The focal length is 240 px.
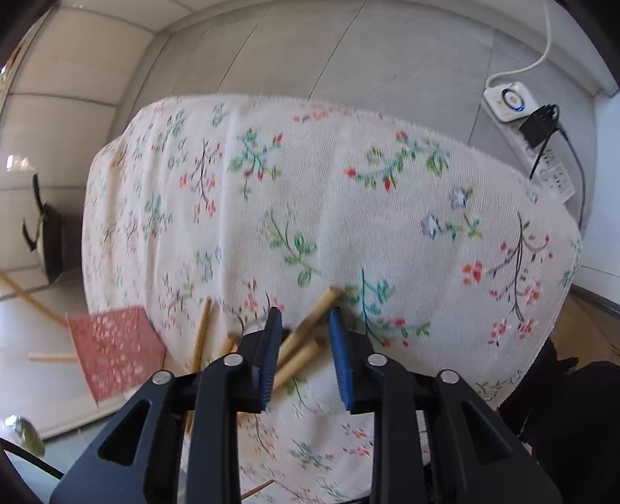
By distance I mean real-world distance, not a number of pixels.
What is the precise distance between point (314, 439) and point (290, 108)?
0.221 meters

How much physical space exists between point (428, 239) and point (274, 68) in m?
0.535

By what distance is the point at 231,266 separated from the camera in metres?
0.150

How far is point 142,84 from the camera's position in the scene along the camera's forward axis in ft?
2.300

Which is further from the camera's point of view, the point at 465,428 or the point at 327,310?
the point at 327,310

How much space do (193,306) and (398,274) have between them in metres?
0.153

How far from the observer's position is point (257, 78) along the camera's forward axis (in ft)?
1.422

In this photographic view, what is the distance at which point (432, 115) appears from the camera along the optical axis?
0.973 feet

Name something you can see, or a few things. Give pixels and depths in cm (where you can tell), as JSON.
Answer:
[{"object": "power strip", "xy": [519, 116]}, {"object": "holder", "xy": [116, 349], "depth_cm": 16.4}]

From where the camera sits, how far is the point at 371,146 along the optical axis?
0.103m

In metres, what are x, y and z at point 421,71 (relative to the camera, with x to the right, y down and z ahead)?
(0.202, -0.324, 0.286)

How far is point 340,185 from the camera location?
112 millimetres

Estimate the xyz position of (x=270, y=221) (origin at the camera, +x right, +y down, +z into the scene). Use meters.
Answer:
(-0.020, -0.020, 0.132)

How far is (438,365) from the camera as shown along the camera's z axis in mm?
97

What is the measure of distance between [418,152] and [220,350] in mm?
179

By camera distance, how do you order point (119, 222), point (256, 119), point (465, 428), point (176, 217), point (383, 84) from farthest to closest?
point (383, 84), point (119, 222), point (176, 217), point (256, 119), point (465, 428)

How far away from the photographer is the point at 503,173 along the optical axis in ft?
0.257

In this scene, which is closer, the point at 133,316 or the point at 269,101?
the point at 269,101
